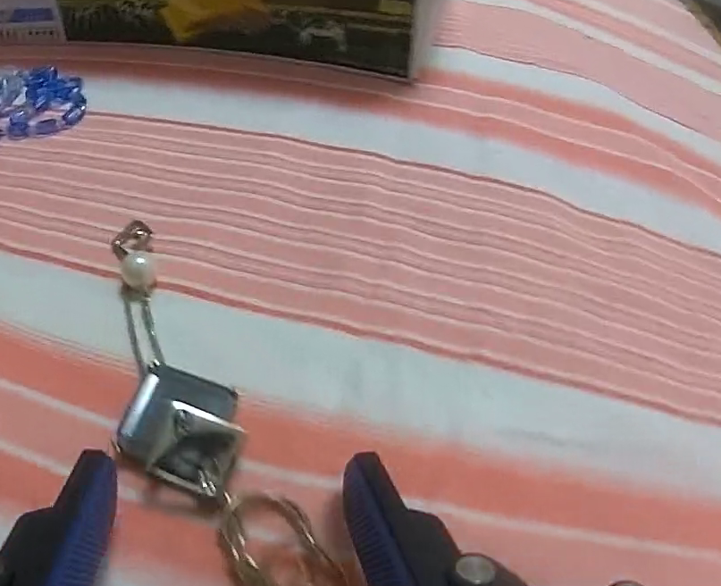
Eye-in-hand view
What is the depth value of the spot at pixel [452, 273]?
Roughly 0.177 meters.
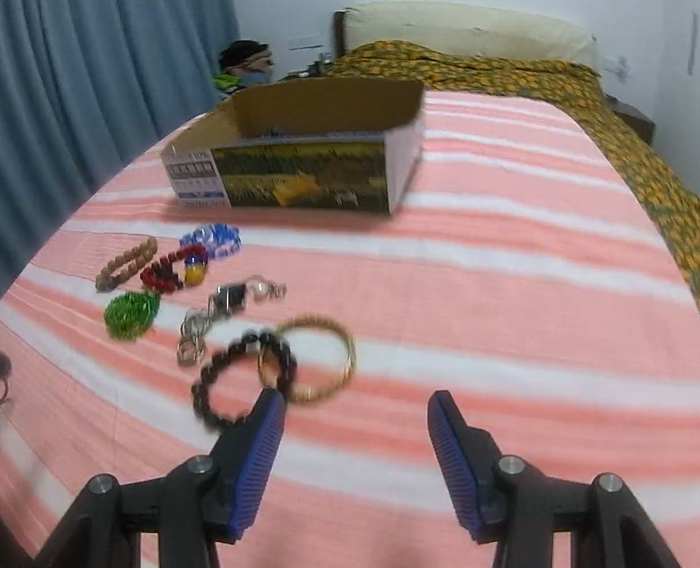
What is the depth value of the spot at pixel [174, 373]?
Roughly 0.231 meters.
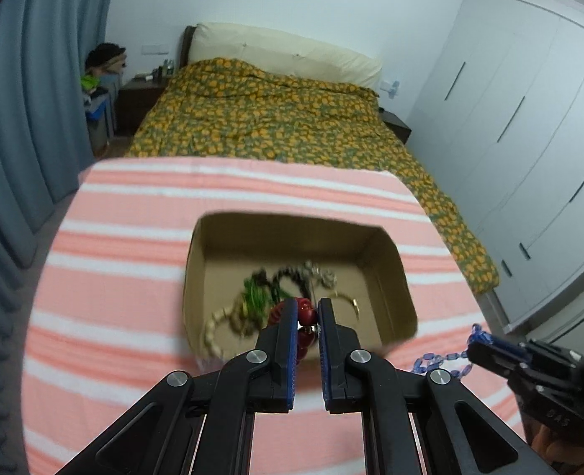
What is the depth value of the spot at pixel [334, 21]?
Roughly 1.602 meters.
